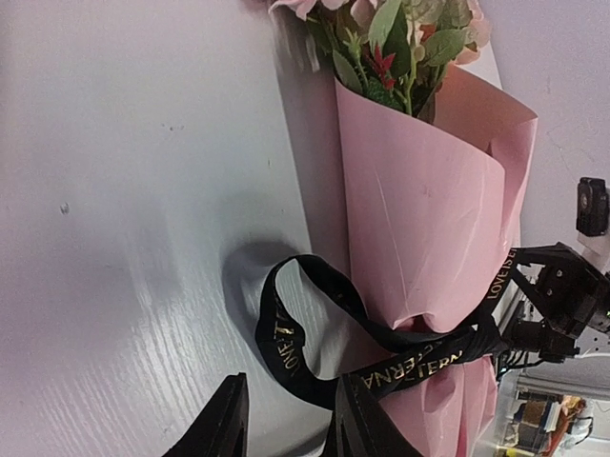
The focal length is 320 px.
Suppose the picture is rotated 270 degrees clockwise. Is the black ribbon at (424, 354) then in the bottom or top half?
Top
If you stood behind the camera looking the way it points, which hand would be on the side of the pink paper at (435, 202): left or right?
Right
